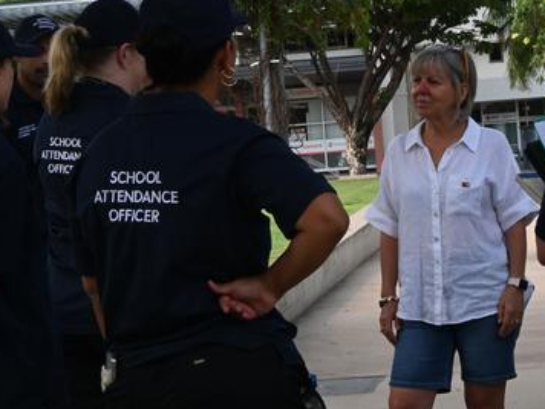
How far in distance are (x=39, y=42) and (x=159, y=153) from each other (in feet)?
7.08

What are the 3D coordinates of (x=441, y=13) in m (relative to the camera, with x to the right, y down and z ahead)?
(5.84, -6.61, 48.61)

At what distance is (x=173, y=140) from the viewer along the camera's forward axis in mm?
3098

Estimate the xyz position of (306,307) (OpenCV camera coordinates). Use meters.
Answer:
(0.31, 0.93, 12.78)

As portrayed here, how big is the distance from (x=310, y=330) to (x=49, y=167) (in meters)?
7.09

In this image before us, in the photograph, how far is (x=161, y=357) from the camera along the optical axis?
3080mm

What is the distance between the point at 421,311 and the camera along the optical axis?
5.25m

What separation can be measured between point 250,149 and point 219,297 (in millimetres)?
327

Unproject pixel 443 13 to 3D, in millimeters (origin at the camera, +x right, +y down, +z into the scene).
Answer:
(5899, -6622, 48666)

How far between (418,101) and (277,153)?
2.31m

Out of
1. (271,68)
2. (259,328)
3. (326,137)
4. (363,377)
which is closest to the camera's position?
(259,328)

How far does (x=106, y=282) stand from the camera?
321cm

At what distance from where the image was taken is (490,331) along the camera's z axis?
5.19m

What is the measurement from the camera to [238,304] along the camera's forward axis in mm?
3056

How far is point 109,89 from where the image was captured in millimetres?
4605

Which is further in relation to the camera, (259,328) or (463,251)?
(463,251)

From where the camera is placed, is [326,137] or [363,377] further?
[326,137]

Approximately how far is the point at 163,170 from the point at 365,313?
9413mm

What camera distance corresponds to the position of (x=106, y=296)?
10.5 feet

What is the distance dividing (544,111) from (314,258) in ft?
229

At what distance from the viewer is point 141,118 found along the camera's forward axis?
3185 mm

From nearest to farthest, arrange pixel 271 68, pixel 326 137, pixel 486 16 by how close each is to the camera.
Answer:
pixel 271 68 → pixel 486 16 → pixel 326 137

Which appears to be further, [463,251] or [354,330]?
[354,330]
